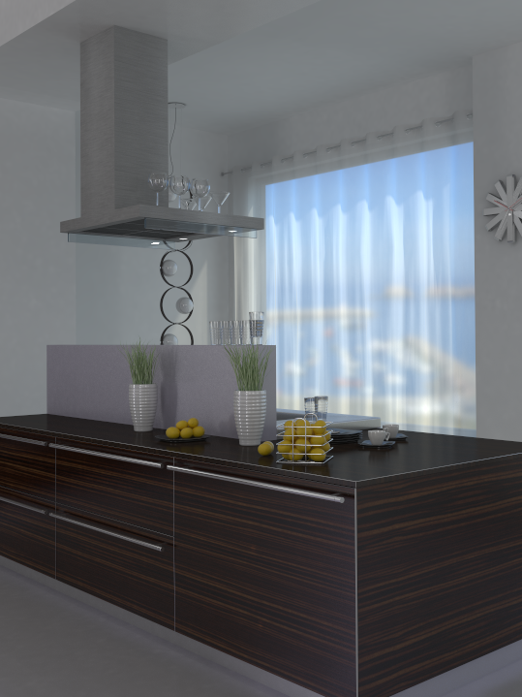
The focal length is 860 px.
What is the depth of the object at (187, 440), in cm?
407.3
